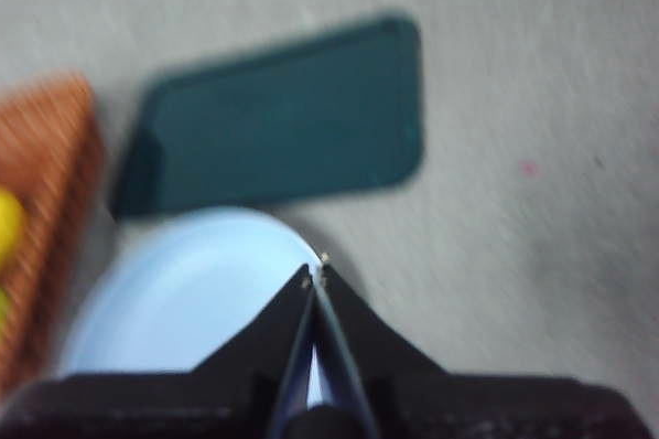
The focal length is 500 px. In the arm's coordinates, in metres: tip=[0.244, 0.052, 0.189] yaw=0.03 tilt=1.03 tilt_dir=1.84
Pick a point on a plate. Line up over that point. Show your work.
Plate: at (175, 298)
Spot straight below the gripper: (440, 421)
Gap right in the image ≈ -0.177 m
Gap up in the image ≈ 0.089 m
Image right, in the arm's axes = (cos(yaw), sin(yaw)) = (cos(0.03), sin(0.03)) = (1.000, 0.030)
Image up, in the arm's axes = (-sin(yaw), cos(yaw)) = (-0.030, 1.000)
Move = gap right × image right + gap up × image up = -0.177 × (1.000, 0.030) + 0.089 × (-0.030, 1.000) = (-0.180, 0.084) m
Goal = tip + move = (0.244, 0.052) + (-0.180, 0.084) = (0.064, 0.136) m
Distance to move = √((-0.180)² + 0.084²) = 0.199 m
Lined up before moving (within 0.02 m)? 0.199 ≥ 0.02, so no
